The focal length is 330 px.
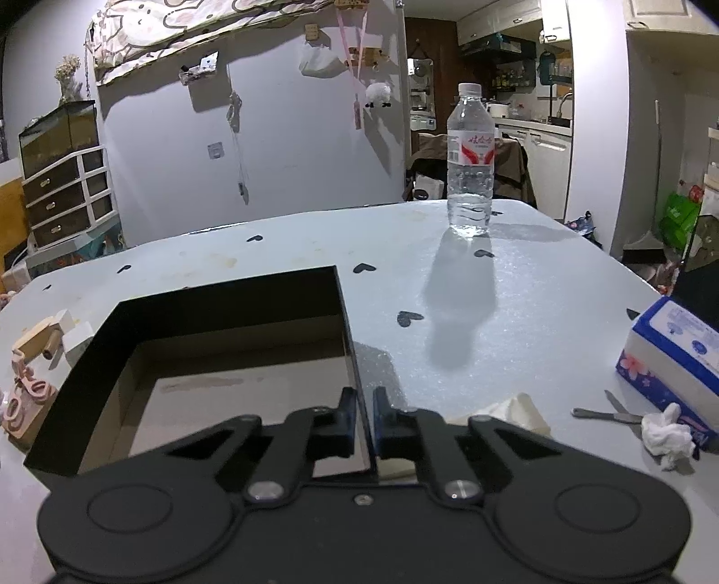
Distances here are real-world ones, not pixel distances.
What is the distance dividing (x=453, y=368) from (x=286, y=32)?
114.5 cm

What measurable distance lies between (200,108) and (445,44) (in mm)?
2708

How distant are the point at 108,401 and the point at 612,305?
482mm

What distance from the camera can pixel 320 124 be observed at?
3.242 feet

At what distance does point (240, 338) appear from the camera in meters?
0.267

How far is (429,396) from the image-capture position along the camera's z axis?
225mm

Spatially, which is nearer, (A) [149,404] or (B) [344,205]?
(A) [149,404]

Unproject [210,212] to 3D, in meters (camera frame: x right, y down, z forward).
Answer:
(-0.572, -0.362, 1.087)

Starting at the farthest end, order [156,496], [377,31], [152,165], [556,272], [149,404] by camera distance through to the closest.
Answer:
[152,165]
[377,31]
[556,272]
[149,404]
[156,496]

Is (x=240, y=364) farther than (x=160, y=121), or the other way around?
(x=160, y=121)

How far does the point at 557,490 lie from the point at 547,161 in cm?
217.5

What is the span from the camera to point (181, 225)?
3.568 ft

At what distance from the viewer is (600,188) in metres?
1.297

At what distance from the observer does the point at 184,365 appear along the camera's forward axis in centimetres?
26.1

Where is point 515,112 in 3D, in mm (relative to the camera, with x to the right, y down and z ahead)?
(1204, -1626, 2170)

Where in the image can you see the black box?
(216, 297)

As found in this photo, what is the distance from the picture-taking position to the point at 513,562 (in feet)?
0.116

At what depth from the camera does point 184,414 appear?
0.708 ft
